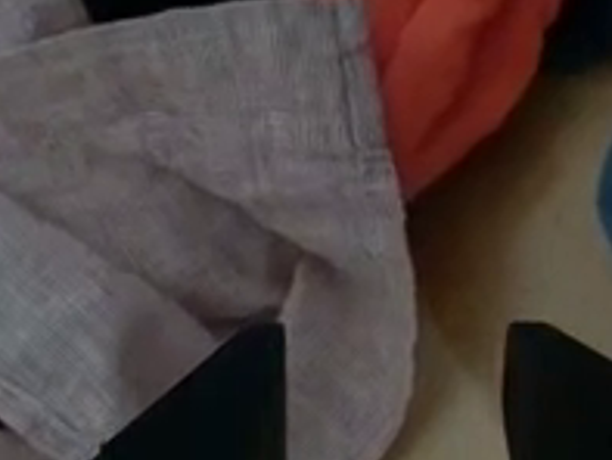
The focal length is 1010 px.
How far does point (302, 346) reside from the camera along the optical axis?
0.221 metres

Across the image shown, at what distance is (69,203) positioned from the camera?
0.733ft

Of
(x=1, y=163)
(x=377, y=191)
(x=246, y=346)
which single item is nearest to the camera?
(x=246, y=346)

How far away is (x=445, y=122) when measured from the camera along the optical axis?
0.669 ft

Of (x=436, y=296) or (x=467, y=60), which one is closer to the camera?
(x=467, y=60)

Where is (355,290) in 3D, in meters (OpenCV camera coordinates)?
(0.011, 0.013, 0.215)

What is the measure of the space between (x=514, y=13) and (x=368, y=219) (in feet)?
0.171

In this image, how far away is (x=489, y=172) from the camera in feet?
0.769

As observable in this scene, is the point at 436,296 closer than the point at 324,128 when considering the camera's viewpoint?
No

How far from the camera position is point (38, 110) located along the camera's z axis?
223 millimetres

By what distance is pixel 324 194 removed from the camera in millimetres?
198

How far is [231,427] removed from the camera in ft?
0.261

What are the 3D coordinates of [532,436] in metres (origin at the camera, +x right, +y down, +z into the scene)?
(0.021, 0.019, 0.095)

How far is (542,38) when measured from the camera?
0.686ft

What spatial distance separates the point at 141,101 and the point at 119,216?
2.7 centimetres

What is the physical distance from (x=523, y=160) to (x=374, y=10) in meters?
0.053

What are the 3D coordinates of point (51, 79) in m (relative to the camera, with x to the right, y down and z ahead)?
(-0.056, -0.033, 0.219)

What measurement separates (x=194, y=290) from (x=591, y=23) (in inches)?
4.12

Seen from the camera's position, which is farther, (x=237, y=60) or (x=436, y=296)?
(x=436, y=296)

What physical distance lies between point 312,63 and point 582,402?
120 millimetres

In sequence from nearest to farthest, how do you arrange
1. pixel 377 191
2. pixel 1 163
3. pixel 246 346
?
pixel 246 346
pixel 377 191
pixel 1 163

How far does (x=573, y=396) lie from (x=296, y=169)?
0.389 feet

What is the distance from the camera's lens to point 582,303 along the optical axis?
0.215 metres
